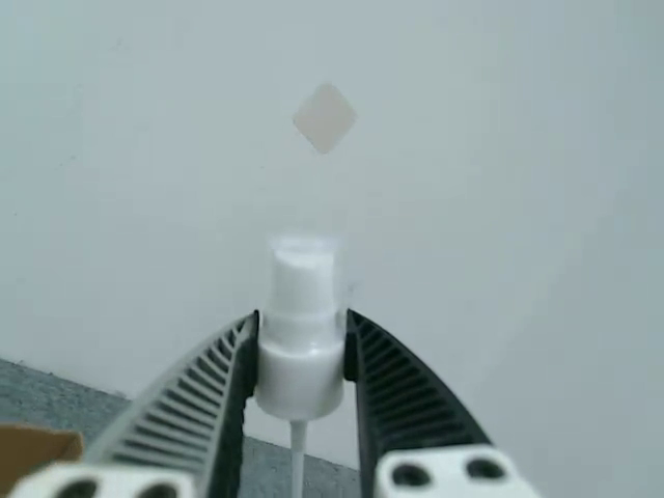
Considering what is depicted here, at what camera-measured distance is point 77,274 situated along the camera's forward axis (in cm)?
43.4

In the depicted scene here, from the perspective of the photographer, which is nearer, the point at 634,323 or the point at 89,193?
the point at 89,193

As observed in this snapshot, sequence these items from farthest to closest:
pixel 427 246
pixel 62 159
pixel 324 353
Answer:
pixel 427 246 > pixel 62 159 > pixel 324 353

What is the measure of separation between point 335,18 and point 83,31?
0.715 ft

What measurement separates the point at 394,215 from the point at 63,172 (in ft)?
1.03

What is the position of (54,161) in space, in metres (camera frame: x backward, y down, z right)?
(-0.396, -0.078, -0.232)

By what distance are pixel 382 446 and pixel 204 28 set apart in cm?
42.2

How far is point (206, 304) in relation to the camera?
0.49 meters

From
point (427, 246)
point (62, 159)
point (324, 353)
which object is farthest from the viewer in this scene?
point (427, 246)

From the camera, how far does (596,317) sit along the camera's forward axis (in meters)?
0.58

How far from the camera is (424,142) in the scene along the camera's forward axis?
0.48 meters

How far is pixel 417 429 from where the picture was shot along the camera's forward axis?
0.278ft

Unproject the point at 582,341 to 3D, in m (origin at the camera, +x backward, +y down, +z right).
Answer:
(-0.583, 0.109, 0.312)

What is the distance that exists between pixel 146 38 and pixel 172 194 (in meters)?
0.13

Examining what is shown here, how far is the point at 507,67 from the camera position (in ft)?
1.52

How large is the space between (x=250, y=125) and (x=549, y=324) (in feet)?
1.37

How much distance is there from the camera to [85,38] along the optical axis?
15.07 inches

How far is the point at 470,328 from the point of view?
1.803 feet

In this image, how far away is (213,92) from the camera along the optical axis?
0.43m

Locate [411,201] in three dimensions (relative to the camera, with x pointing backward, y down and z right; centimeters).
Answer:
(-50.0, -5.6, 8.6)

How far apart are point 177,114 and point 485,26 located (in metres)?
0.30

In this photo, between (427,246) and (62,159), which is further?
(427,246)

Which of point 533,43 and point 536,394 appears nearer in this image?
point 533,43
